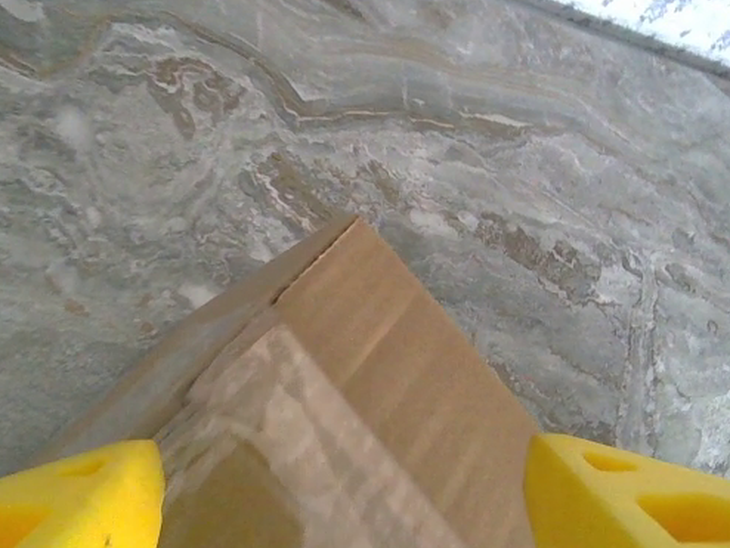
Question: If you measured from the camera, would the spot at [191, 399] or the spot at [50, 337] be closer?
Answer: The spot at [191, 399]

Question: If you measured from the camera, would the spot at [559, 333] or the spot at [228, 19] be closer?
Answer: The spot at [228, 19]

Question: If you measured from the camera, would the spot at [192, 392] or the spot at [152, 111] be closer?
Answer: The spot at [192, 392]

Question: does the camera sit more than 18 centimetres from the spot at [209, 170]
Yes or no?
Answer: Yes

